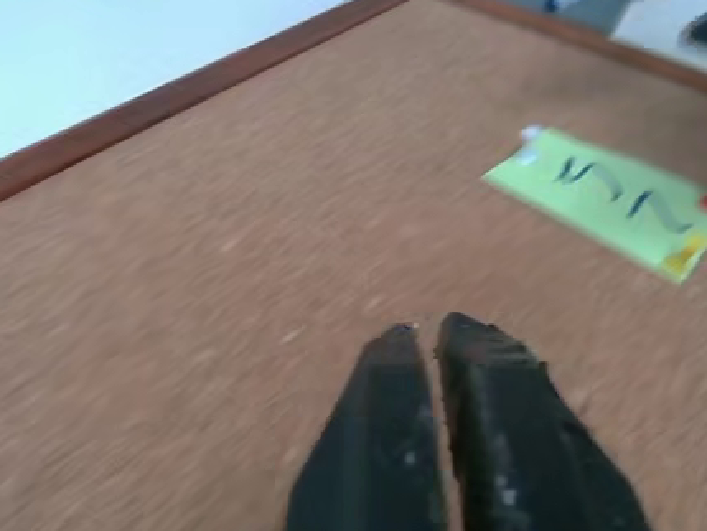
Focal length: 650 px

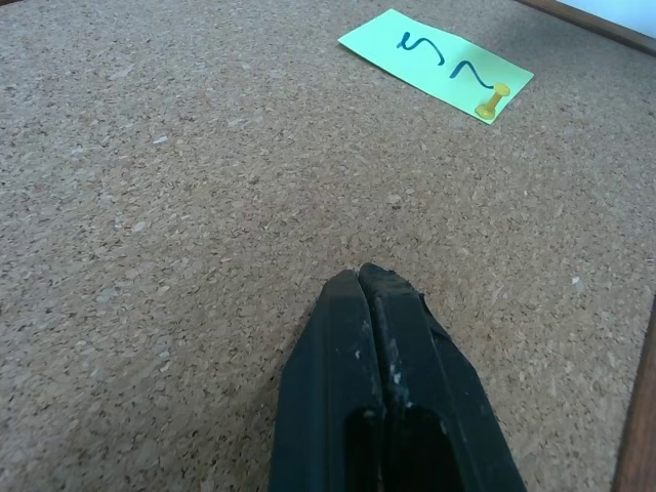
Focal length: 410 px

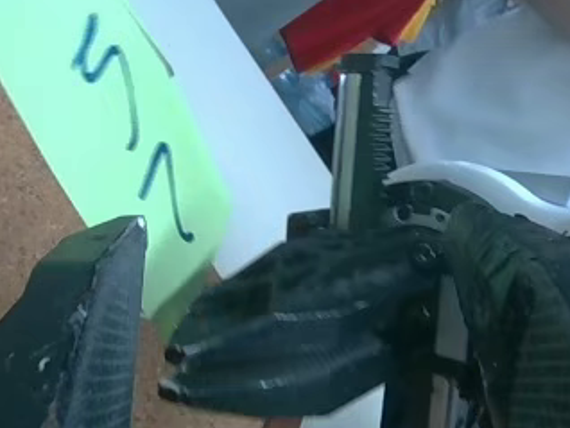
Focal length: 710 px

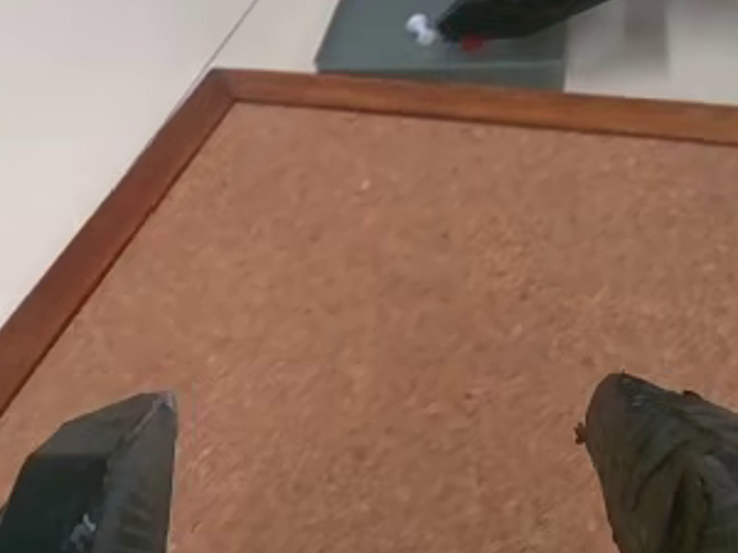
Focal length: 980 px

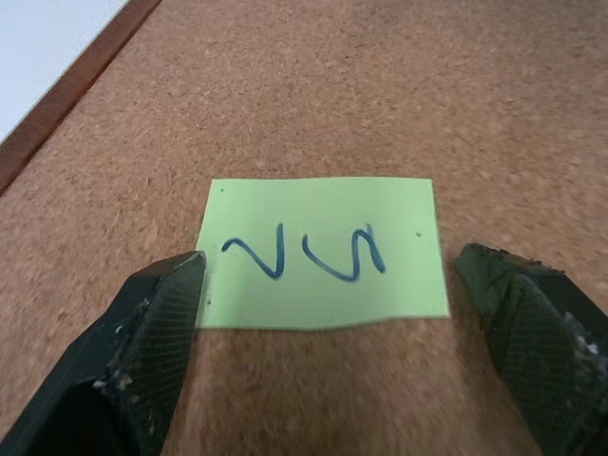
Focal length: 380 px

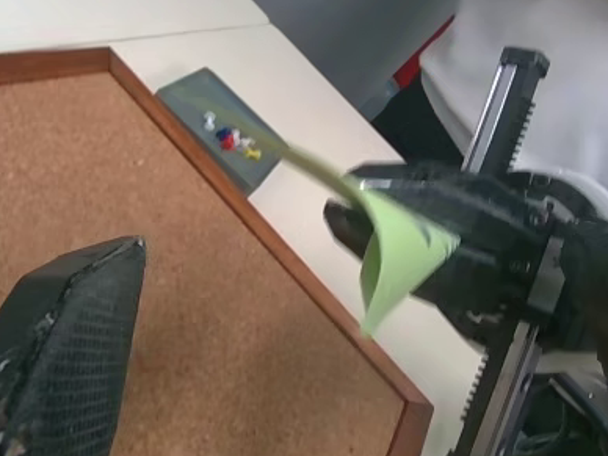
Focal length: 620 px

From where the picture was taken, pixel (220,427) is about 24.9 cm away.
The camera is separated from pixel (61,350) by 7.0 cm.
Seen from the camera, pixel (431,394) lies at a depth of 40.1 cm.
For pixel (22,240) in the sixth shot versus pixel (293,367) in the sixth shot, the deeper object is pixel (293,367) in the sixth shot.
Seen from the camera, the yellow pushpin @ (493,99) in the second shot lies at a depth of 16.7 cm.
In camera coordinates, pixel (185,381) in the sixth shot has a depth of 25.1 cm.
